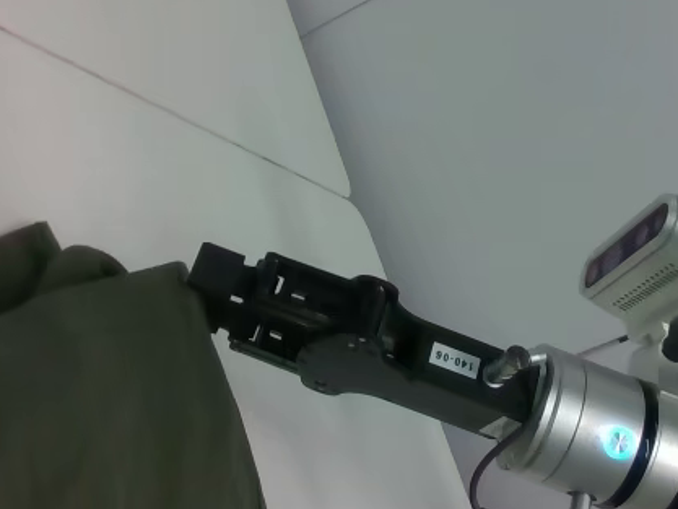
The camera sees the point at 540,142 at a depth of 83.4 cm.
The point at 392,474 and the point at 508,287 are 22.4 cm apart.
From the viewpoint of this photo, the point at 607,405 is 43.0 cm away.
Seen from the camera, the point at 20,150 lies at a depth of 44.1 cm.
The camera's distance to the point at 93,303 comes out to 33.4 cm.
